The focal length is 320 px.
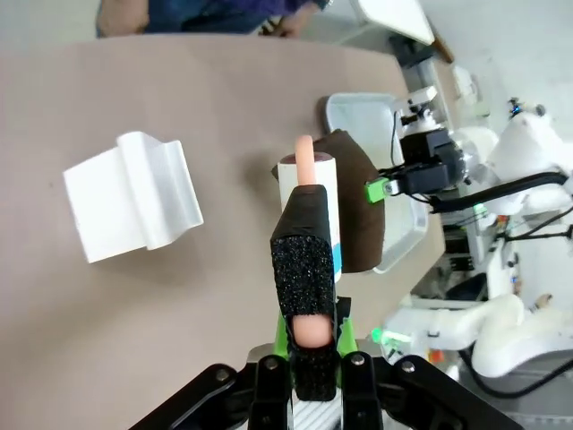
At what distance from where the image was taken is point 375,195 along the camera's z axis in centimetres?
37.1

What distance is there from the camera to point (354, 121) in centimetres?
65.4

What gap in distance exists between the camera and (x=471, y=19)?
269.7 centimetres

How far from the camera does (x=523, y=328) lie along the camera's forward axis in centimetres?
60.2

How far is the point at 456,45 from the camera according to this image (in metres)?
2.95

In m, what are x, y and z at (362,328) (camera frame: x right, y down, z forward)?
(0.149, 0.213, 0.605)

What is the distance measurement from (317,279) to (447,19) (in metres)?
4.05

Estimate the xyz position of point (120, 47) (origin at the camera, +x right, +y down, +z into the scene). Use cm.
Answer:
(-21.4, -22.2, 33.9)

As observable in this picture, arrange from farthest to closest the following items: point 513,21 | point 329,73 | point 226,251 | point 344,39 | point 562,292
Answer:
point 562,292 → point 513,21 → point 344,39 → point 329,73 → point 226,251

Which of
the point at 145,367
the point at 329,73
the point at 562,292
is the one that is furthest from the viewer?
the point at 562,292

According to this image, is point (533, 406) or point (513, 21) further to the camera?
point (513, 21)

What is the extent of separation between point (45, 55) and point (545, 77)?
3.85 metres

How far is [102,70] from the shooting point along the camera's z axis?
324mm

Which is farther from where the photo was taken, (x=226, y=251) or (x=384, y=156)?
(x=384, y=156)

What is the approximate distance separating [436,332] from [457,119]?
1489 millimetres

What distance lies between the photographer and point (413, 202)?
0.78 meters

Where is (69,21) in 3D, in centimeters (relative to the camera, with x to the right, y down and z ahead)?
(-90.8, -83.2, 95.3)

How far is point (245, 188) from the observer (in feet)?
1.50

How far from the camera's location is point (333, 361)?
110 mm

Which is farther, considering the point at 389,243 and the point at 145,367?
the point at 389,243

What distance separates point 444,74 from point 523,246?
2.28 m

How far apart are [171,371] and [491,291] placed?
1961 mm

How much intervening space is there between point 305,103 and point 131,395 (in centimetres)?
53.0
